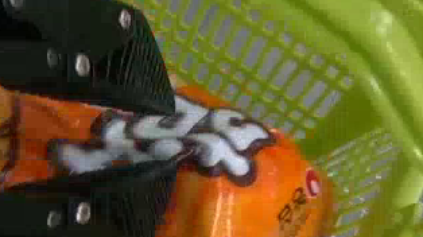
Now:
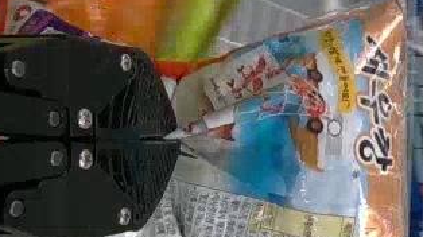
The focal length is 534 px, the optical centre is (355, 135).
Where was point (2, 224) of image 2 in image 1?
on the gripper
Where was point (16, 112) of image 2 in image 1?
on the gripper
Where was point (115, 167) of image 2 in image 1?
on the gripper
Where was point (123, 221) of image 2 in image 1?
on the gripper
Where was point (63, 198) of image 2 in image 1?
on the gripper
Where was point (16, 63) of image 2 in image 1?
on the gripper
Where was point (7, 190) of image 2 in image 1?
on the gripper
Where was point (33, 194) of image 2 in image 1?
on the gripper
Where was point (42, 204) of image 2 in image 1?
on the gripper
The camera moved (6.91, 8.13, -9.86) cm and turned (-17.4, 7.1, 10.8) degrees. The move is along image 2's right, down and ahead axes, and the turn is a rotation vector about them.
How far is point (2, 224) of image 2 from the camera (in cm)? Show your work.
Same point in image 1: it moves with the camera, so can't triangulate
Depth by eye ≈ 10.9 cm
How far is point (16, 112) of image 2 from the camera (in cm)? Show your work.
Same point in image 1: it moves with the camera, so can't triangulate
Depth by eye ≈ 10.9 cm
